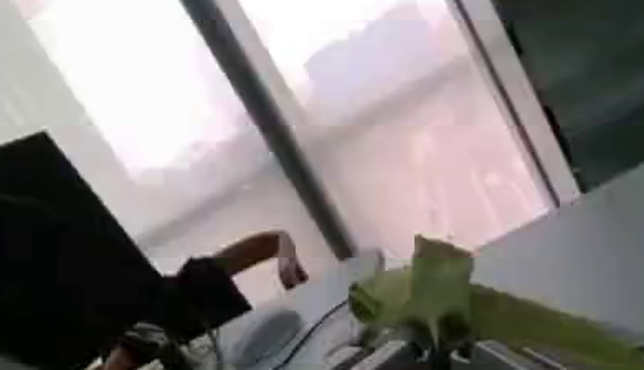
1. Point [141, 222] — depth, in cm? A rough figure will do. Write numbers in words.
Two hundred one centimetres
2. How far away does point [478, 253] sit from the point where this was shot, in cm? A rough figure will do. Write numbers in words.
Sixty-two centimetres
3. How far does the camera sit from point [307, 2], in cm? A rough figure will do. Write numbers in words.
One hundred seventy centimetres
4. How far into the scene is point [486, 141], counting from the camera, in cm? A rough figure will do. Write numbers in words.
One hundred sixty-nine centimetres
